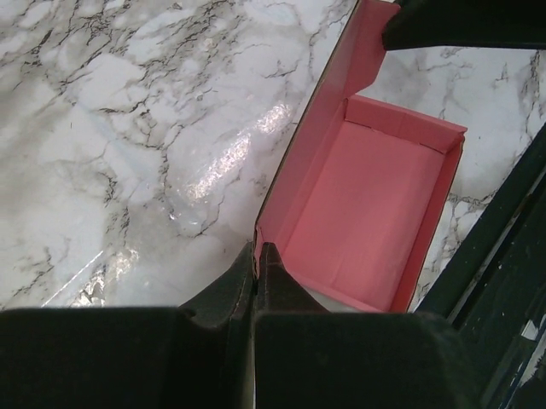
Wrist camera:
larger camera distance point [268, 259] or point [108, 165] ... Point [108, 165]
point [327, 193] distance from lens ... 225 millimeters
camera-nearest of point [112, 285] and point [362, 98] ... Point [112, 285]
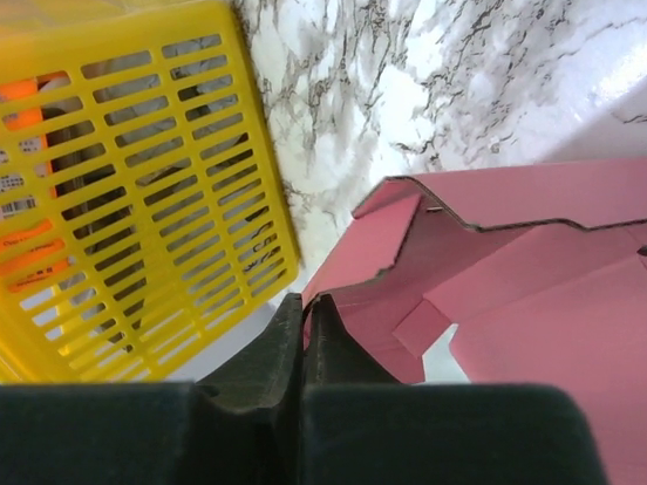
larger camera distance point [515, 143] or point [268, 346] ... Point [515, 143]
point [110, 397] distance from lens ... 34 millimeters
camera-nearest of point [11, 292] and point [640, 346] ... Point [640, 346]
